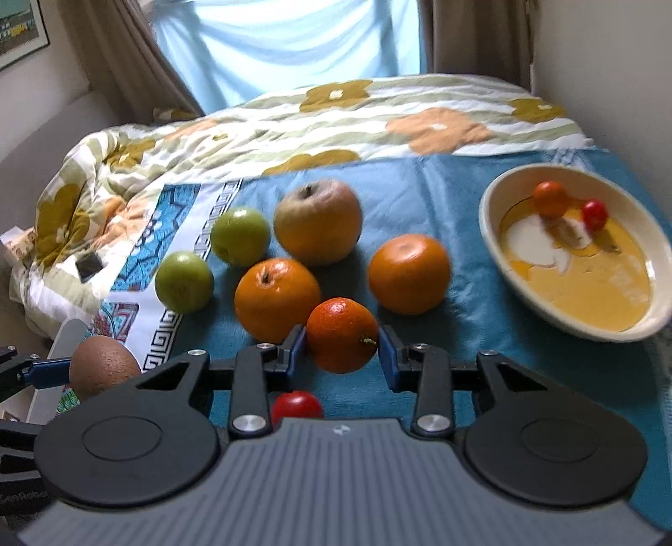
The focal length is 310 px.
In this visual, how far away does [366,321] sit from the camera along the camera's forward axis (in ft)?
0.439

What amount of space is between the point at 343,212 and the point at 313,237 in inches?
1.16

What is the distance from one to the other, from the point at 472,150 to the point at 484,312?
635mm

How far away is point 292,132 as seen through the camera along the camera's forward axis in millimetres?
945

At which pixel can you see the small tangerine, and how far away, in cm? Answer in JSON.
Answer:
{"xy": [342, 335], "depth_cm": 12.9}

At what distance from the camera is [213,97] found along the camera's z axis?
1465 millimetres

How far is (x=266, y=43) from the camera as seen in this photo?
1.270m

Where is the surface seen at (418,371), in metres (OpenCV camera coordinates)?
(0.025, 0.036, 0.093)

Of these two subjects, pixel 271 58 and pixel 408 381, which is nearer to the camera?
pixel 408 381

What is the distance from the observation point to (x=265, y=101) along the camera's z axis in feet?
3.808

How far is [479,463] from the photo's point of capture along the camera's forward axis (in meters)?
0.042

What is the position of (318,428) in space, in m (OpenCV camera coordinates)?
(-0.004, 0.034, 0.056)

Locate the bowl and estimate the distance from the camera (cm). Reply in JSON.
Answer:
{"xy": [496, 252], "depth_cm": 20.2}

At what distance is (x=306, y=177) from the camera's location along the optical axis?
0.376 m

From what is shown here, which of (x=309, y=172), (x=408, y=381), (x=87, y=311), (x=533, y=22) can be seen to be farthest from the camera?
(x=533, y=22)

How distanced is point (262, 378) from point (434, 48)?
5.065 ft

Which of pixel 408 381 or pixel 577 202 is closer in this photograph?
pixel 408 381

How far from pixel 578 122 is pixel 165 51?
6.549 ft

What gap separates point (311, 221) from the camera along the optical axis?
234mm
